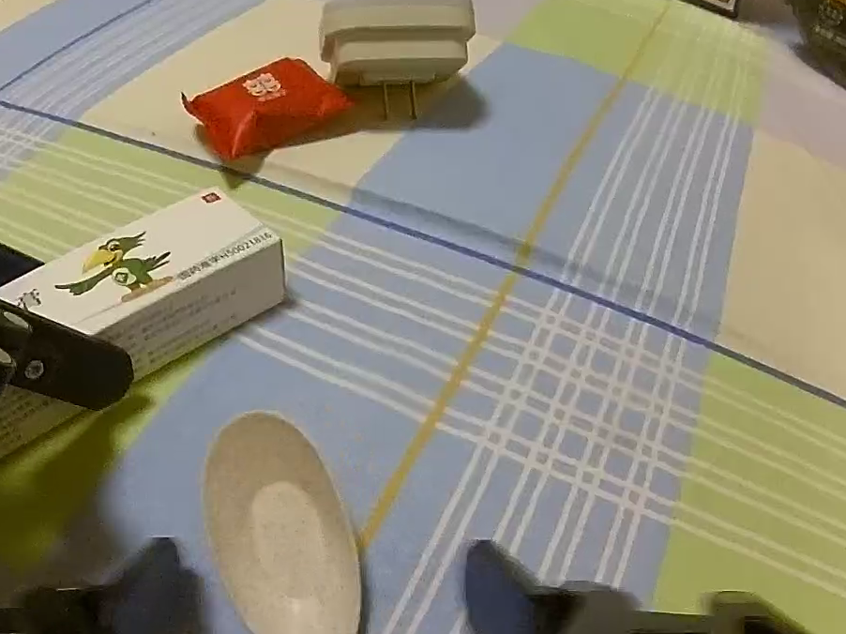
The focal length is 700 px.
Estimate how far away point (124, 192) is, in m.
0.269
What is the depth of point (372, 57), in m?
0.261
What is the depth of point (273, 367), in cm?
21.1
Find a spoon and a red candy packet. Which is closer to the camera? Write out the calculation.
Spoon: pixel (275, 513), depth ≈ 14.7 cm
Red candy packet: pixel (285, 98), depth ≈ 27.2 cm
Comparison: 14.7 < 27.2
Closer: spoon
